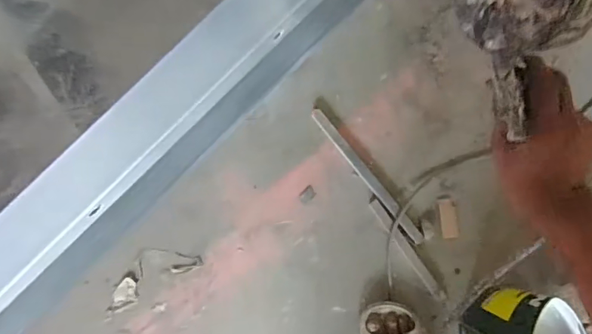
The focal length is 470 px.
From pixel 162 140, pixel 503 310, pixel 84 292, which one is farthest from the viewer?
pixel 84 292

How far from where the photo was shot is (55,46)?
0.901 meters

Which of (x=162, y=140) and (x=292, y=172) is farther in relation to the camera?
(x=292, y=172)

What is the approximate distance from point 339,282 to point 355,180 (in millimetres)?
193

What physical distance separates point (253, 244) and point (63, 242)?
495 millimetres

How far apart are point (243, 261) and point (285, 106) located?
29.8 centimetres

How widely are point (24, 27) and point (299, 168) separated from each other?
574 millimetres

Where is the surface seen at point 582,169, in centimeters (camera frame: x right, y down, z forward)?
(25.5, 0.2, 41.3)

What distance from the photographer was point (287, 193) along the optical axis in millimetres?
893

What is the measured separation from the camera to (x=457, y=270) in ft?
2.938

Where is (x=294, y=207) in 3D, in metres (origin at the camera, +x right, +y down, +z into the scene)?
(-0.002, 0.076, 0.896)

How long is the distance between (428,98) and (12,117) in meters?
0.811

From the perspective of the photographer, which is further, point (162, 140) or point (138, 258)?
point (138, 258)

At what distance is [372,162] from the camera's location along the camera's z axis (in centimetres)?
89.0

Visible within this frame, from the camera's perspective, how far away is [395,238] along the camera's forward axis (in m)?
0.883

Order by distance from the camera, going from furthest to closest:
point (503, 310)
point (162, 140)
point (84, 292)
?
1. point (84, 292)
2. point (503, 310)
3. point (162, 140)

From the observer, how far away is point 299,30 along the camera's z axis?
2.034 feet

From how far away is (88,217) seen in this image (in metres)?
0.418

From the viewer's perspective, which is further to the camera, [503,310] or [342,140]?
[342,140]

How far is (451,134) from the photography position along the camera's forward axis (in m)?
0.916

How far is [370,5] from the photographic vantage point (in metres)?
0.909

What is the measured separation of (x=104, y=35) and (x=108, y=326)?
0.530 meters

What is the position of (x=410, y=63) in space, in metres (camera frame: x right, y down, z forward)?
(0.227, -0.204, 0.929)
